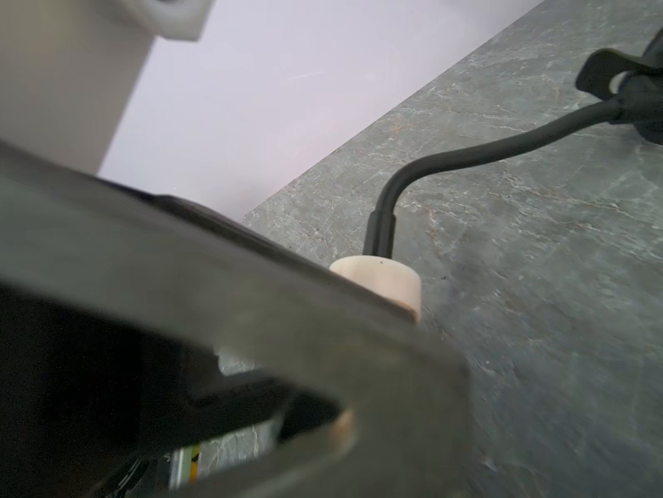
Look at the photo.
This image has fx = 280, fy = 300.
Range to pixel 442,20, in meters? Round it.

It's roughly 0.37 m from the lens.

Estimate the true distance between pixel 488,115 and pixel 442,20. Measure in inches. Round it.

I'd say 8 in.

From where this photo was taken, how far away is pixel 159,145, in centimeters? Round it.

The camera is 36 cm from pixel 159,145.

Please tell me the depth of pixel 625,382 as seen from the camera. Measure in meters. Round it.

Pixel 625,382 sits about 0.12 m away.

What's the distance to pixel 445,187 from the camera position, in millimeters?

241 mm, roughly.

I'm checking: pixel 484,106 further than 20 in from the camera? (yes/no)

no

